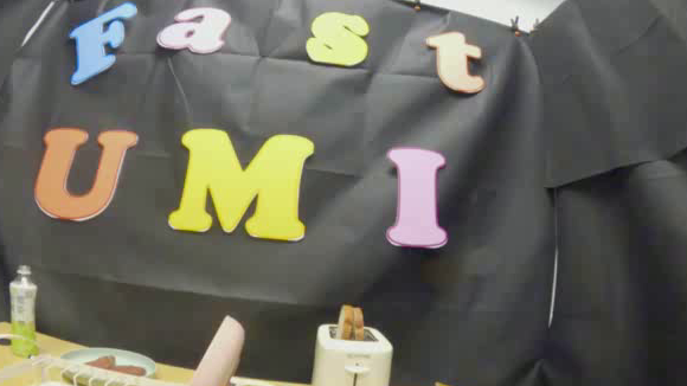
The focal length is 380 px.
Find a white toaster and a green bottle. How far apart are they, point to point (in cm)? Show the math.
White toaster: pixel (348, 373), depth ≈ 56.7 cm
Green bottle: pixel (21, 310), depth ≈ 55.4 cm
Gap across the image ≈ 65.4 cm
Depth gap = 56.7 - 55.4 = 1.3 cm
Straight-line distance = √(gap across the image² + depth gap²) = √(65.4² + 1.3²) = 65.4 cm
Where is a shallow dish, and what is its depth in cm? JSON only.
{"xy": [107, 361], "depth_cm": 65.4}
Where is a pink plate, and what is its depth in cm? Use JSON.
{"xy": [220, 358], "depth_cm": 36.1}
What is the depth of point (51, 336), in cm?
78.7
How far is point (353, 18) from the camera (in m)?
1.052
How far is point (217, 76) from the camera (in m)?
0.957
